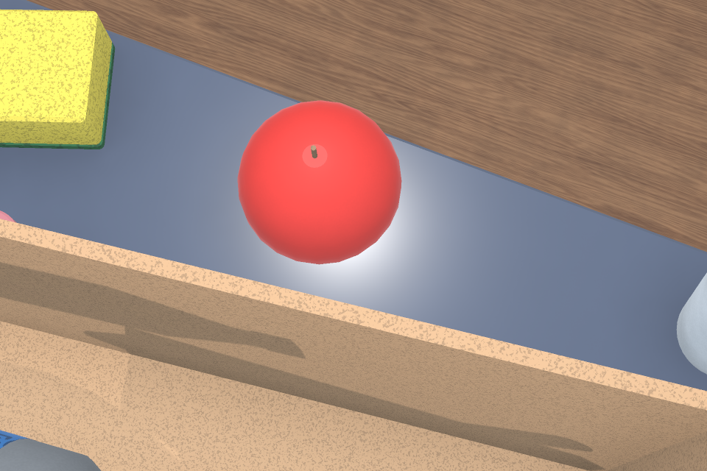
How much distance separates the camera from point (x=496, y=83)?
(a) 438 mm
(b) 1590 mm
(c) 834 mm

b

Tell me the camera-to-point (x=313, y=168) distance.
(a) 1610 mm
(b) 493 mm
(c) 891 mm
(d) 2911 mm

b

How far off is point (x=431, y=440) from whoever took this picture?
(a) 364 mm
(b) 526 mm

b

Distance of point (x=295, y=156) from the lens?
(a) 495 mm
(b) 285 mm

a

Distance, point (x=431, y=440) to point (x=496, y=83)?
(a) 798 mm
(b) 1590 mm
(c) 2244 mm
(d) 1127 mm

d

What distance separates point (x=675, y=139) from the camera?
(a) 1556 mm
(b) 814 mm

a

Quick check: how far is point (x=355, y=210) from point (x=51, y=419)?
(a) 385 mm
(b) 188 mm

b

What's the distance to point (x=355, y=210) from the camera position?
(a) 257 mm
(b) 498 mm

b

